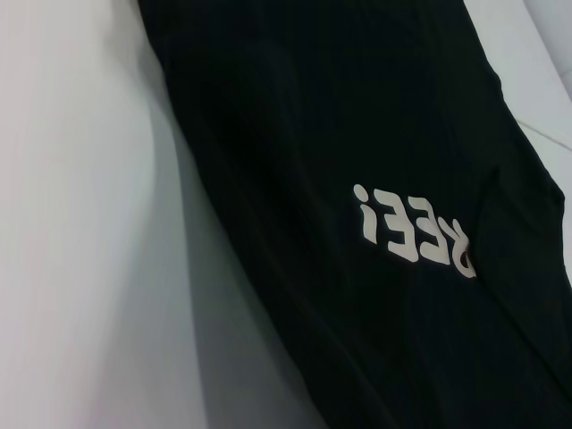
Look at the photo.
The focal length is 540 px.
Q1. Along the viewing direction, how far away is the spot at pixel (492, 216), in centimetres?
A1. Approximately 49.0 centimetres

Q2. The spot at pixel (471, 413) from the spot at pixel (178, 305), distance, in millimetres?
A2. Approximately 211 millimetres

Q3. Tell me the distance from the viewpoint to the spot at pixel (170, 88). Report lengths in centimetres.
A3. Approximately 28.5 centimetres

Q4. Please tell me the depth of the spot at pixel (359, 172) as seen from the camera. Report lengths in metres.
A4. Approximately 0.373 metres

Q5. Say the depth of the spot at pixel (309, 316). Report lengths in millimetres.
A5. Approximately 260 millimetres

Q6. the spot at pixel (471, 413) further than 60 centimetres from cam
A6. No

